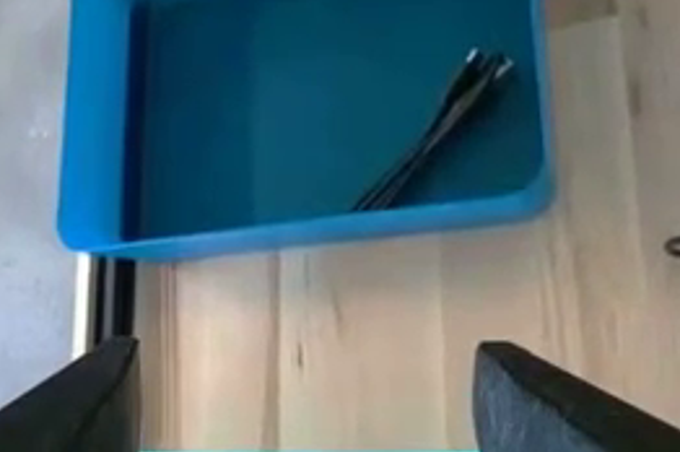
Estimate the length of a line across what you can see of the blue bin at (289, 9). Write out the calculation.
True span ≈ 25.7 cm
Opposite edges: (70, 62), (540, 10)
Apparent span = sqrt((540 - 70)^2 + (62 - 10)^2) = 473 px
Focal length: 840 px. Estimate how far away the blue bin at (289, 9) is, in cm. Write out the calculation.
Distance = focal length * true span / apparent span = 840 * 25.7 / 473 = 45.6 cm
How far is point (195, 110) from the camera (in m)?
0.508
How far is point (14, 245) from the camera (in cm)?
181.6
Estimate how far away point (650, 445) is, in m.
0.076
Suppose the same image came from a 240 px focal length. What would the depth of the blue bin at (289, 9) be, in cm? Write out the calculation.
Distance = focal length * true span / apparent span = 240 * 25.7 / 473 = 13.0 cm
